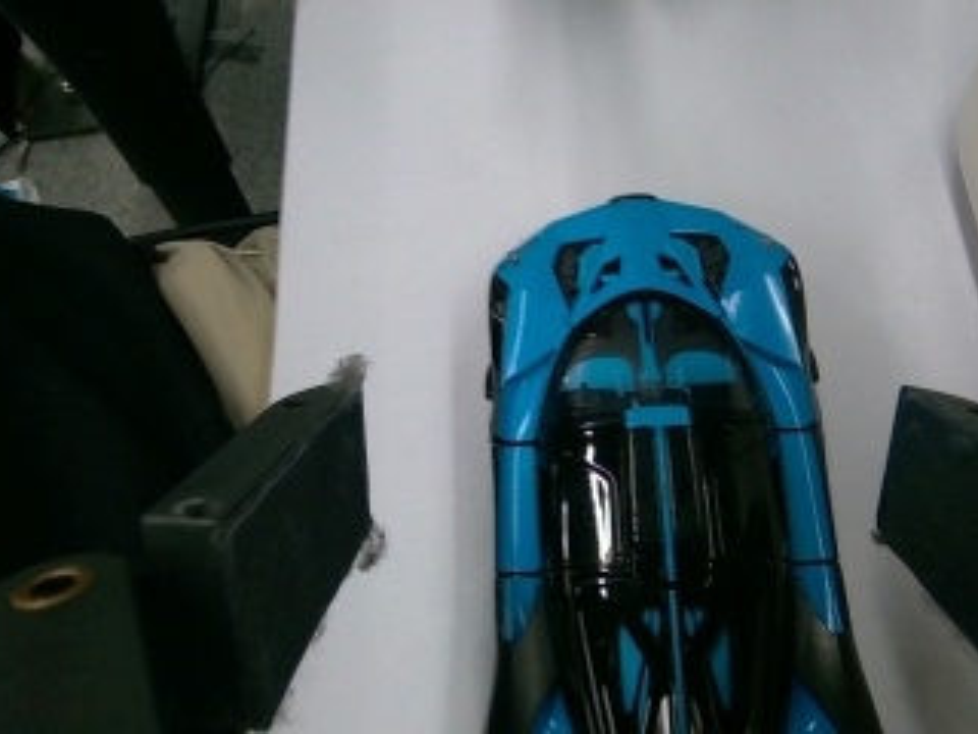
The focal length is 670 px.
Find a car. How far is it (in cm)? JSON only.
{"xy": [673, 628], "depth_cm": 11.0}
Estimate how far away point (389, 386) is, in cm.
16.5
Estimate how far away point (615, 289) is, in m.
0.14
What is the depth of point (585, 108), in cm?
19.1
